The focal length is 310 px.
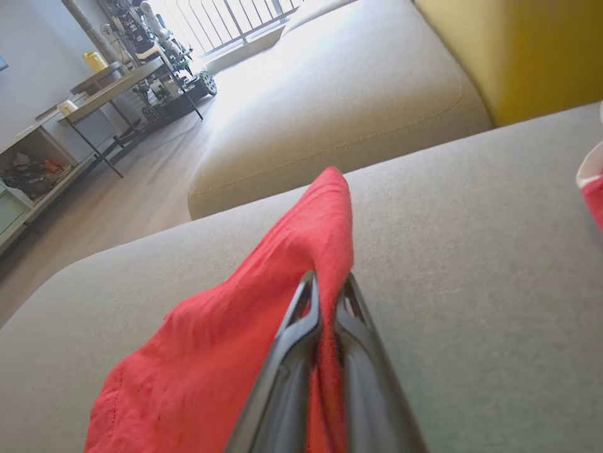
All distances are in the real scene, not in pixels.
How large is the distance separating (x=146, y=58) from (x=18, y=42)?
930mm

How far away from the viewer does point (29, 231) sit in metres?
2.12

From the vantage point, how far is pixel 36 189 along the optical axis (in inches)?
86.01

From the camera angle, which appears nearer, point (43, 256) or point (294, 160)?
point (294, 160)

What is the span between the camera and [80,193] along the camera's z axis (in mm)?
2441

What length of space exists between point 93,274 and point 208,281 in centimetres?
24.8

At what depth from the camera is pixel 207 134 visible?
2124 mm

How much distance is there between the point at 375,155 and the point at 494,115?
0.600ft

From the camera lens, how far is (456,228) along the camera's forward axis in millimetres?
215

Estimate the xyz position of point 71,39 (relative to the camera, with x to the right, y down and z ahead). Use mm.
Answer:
(-1998, -1621, 2863)

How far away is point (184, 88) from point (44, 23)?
3.934 feet

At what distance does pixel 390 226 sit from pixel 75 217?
7.836 feet

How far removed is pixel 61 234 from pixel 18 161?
749 millimetres

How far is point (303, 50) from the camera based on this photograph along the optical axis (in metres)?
0.97

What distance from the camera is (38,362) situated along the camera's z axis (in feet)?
1.09

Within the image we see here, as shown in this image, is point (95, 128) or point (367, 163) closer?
point (367, 163)

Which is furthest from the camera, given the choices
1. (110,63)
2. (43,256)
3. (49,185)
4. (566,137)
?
(110,63)

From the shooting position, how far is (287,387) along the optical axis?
6.3 cm

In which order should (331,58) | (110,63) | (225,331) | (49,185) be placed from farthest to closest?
1. (110,63)
2. (49,185)
3. (331,58)
4. (225,331)

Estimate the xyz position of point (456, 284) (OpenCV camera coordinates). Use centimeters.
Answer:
(9.5, 3.6, 18.2)

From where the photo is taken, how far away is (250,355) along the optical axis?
0.16 m

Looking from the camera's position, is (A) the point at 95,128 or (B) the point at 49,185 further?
(A) the point at 95,128

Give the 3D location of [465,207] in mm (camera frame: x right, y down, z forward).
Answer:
(123, -14, 226)
